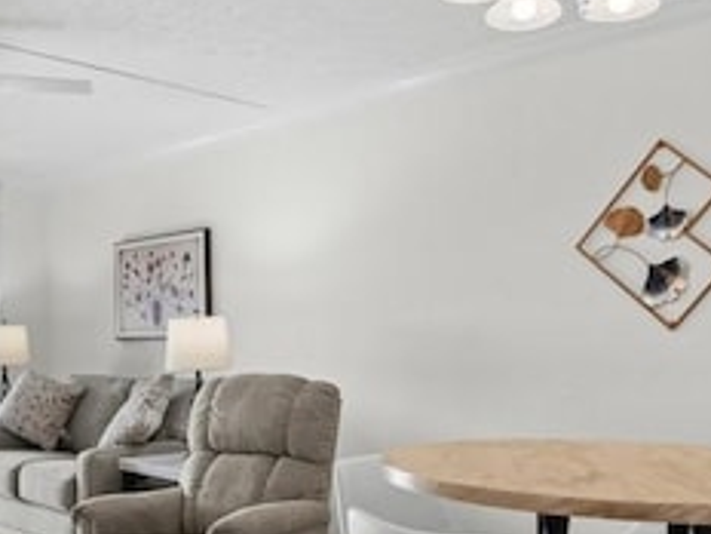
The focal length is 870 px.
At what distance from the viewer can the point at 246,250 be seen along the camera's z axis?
15.9 feet

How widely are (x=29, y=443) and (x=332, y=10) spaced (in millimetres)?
3280

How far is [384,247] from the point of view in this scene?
4.19m

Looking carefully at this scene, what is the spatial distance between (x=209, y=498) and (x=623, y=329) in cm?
170

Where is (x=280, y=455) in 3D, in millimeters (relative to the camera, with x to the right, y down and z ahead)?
(-310, 749, 3350)

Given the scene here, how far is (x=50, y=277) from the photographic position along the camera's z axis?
244 inches

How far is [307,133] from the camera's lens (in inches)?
180

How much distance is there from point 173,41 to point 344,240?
135 cm

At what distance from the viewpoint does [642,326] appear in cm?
336

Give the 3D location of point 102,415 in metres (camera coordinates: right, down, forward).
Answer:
(-1.54, 0.90, 5.01)

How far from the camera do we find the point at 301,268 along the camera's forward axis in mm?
4555

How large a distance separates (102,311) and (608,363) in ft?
11.6

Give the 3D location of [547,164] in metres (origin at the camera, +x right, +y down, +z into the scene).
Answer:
(0.74, -0.39, 3.66)

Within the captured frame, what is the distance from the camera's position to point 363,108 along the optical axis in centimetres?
435

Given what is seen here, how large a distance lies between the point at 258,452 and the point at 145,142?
2481mm

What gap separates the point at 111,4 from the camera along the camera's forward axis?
10.0 ft

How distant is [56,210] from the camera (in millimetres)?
6202
